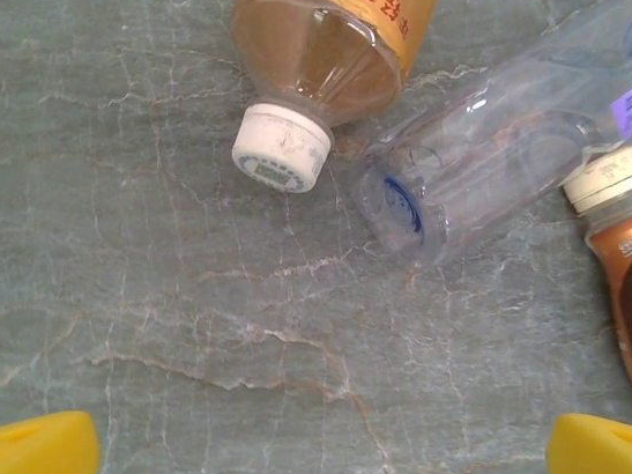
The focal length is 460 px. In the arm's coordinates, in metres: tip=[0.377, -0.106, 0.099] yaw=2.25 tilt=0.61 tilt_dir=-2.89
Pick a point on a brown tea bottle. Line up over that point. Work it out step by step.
Brown tea bottle: pixel (327, 53)
Spot straight below the gripper: (262, 377)
Offset right in the picture: about 0.012 m
Offset up in the picture: about 0.103 m
Picture right, in the arm's axes = (cos(yaw), sin(yaw)) = (cos(2.25), sin(2.25)) = (-0.628, 0.778)
Picture up, in the arm's axes = (-sin(yaw), cos(yaw)) = (-0.778, -0.628)
Move = offset right * picture right + offset up * picture up = 0.012 * (-0.628, 0.778) + 0.103 * (-0.778, -0.628) = (-0.088, -0.055) m
New position = tip + move = (0.377, -0.106) + (-0.088, -0.055) = (0.289, -0.161) m
Length of the move = sqrt((-0.088)^2 + (-0.055)^2) = 0.104 m
Lined up already (within 0.02 m)? 0.104 >= 0.02, so no
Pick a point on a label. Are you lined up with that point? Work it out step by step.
Label: pixel (399, 10)
Spot straight below the gripper: (262, 377)
Offset right in the picture: about 0.034 m
Offset up in the picture: about 0.115 m
Picture right, in the arm's axes = (cos(yaw), sin(yaw)) = (cos(2.25), sin(2.25)) = (-0.628, 0.778)
Picture up, in the arm's axes = (-sin(yaw), cos(yaw)) = (-0.778, -0.628)
Move = offset right * picture right + offset up * picture up = 0.034 * (-0.628, 0.778) + 0.115 * (-0.778, -0.628) = (-0.111, -0.046) m
New position = tip + move = (0.377, -0.106) + (-0.111, -0.046) = (0.266, -0.152) m
Length of the move = sqrt((-0.111)^2 + (-0.046)^2) = 0.120 m
Lined up (within 0.02 m)? 0.120 >= 0.02, so no
